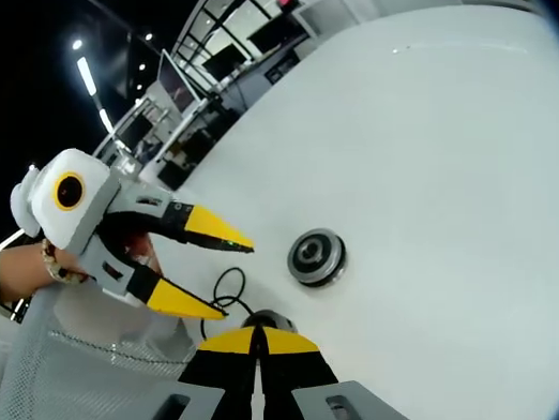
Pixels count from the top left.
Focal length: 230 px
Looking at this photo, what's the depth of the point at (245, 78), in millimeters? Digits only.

1887

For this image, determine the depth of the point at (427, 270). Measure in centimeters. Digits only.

11.5

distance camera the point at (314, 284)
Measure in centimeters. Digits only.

15.1

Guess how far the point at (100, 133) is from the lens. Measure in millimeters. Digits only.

3473

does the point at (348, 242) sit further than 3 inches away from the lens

Yep.

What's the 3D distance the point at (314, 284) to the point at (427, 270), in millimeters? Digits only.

78

